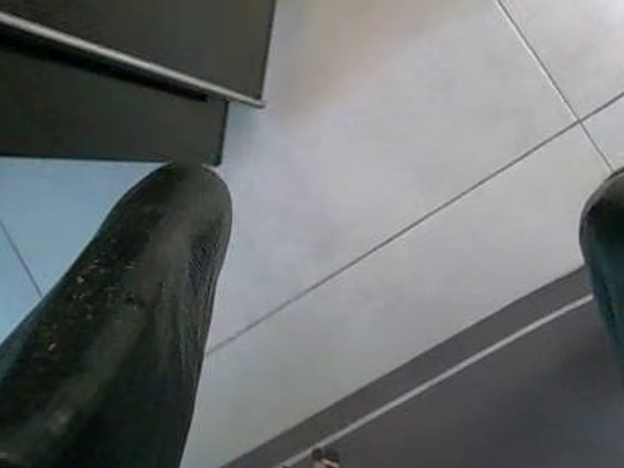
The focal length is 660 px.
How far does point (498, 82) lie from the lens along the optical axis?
2.062 feet

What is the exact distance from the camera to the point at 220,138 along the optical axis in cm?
62.2

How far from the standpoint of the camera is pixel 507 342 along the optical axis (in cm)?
65.5

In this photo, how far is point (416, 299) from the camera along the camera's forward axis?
26.67 inches

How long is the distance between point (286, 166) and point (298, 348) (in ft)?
0.639

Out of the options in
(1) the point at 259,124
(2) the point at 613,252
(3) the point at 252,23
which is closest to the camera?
(2) the point at 613,252

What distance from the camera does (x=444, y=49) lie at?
63.8cm

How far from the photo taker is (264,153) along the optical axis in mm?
700

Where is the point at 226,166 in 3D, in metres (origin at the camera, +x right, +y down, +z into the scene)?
(-0.091, -0.073, 0.714)

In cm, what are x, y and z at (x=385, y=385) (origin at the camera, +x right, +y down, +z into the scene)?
(7.7, 15.6, 69.7)

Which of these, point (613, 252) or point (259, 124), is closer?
point (613, 252)

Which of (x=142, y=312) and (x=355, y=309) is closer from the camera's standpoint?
(x=142, y=312)

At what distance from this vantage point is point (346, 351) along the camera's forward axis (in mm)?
706

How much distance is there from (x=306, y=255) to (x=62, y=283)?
0.634 meters

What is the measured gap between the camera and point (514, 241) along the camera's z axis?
2.105ft

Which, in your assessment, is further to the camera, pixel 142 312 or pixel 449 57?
pixel 449 57

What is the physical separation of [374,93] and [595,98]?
215 millimetres

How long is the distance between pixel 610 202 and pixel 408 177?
574 millimetres

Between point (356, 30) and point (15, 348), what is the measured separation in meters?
0.637

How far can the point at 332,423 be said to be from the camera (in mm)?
720

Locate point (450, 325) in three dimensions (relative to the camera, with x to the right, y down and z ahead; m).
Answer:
(0.140, 0.092, 0.670)

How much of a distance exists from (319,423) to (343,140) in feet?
0.988

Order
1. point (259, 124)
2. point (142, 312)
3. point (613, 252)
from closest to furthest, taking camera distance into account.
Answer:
point (142, 312) < point (613, 252) < point (259, 124)
